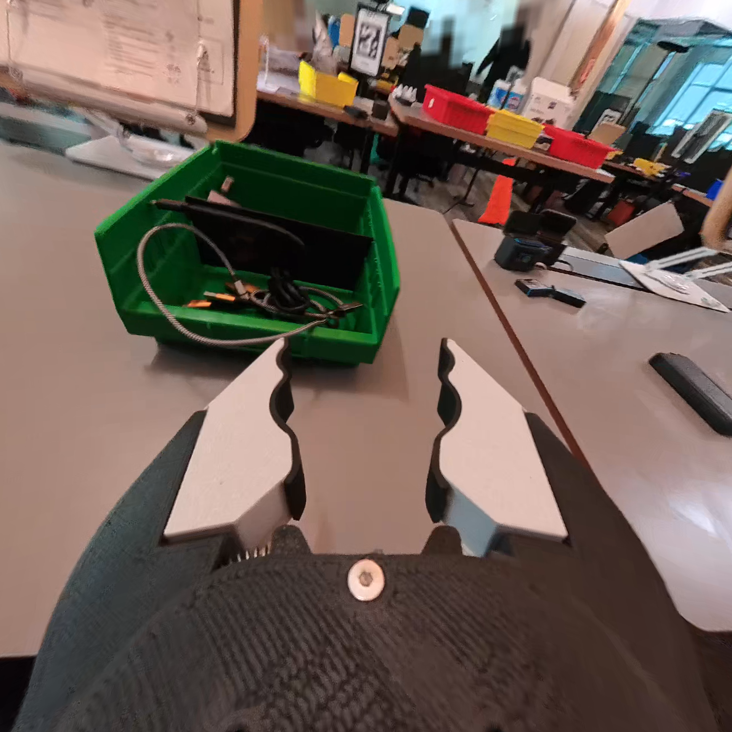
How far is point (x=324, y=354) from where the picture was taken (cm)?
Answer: 27.7 centimeters
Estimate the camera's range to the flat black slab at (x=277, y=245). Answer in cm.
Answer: 34.5 centimeters
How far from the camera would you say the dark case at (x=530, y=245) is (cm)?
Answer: 57.2 centimeters
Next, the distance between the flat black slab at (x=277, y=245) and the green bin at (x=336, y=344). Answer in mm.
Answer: 159 millimeters
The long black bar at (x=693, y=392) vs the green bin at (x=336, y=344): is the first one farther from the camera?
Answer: Yes
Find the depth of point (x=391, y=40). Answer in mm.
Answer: 3578 millimeters
